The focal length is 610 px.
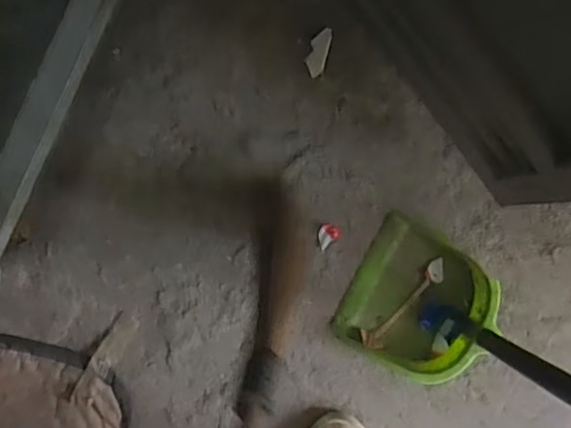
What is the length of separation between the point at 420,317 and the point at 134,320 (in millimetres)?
473

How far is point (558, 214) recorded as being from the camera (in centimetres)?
102.5

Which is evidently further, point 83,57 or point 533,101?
point 83,57

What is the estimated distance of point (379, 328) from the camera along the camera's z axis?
3.323 ft

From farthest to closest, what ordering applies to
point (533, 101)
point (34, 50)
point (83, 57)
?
1. point (34, 50)
2. point (83, 57)
3. point (533, 101)

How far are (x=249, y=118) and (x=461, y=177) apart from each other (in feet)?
1.219

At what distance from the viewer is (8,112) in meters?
1.045

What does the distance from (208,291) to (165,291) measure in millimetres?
72

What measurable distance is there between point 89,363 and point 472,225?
2.229 feet

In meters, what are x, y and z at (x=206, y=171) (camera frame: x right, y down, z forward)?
(-0.133, -0.071, 1.030)

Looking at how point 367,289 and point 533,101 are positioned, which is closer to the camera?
point 533,101

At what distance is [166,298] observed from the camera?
1.011 metres

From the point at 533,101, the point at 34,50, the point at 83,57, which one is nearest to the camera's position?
the point at 533,101

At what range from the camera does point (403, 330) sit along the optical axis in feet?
3.296

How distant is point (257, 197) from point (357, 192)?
17.1cm

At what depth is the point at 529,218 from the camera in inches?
40.30

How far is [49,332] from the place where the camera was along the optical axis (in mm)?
1014

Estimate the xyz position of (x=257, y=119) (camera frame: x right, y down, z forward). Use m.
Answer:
(-0.047, -0.159, 1.024)

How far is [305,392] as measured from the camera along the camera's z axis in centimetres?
103.3

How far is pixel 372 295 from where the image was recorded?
1.017 m

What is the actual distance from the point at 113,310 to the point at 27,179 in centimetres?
25.4

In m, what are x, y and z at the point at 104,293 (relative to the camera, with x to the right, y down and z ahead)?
(-0.303, 0.134, 1.019)
